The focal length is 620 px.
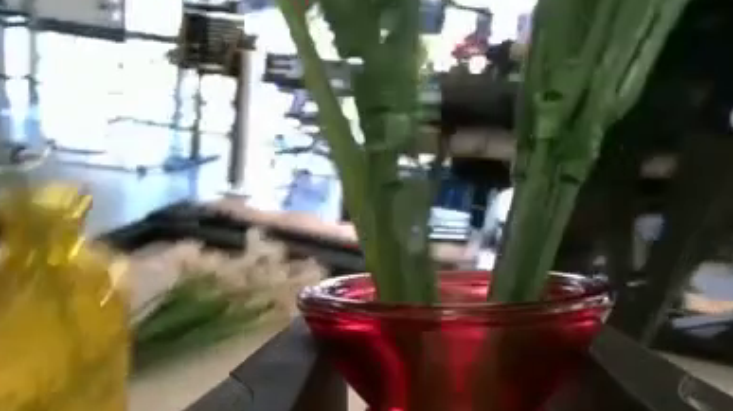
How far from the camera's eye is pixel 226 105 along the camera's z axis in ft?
12.433

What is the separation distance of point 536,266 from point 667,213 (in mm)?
137

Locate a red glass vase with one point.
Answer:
(442, 374)

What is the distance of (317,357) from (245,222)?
1.823 feet

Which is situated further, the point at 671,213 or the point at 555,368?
the point at 671,213

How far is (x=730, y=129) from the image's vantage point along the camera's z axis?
0.668 ft

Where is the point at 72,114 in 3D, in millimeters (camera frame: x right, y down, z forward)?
(-1793, -553, 3812)

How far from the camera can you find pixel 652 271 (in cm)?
20.0

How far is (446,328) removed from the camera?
0.076m

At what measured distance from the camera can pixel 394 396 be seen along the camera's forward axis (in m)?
0.081

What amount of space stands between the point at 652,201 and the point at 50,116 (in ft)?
13.645

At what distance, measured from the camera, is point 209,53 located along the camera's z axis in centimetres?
370.8

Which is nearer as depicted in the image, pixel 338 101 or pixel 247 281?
pixel 338 101

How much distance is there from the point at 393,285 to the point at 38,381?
0.635 feet

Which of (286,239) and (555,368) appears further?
(286,239)

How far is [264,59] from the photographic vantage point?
146.30 inches

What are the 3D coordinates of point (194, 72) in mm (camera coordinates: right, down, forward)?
(-1034, -794, 3744)

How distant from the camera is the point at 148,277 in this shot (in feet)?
1.601
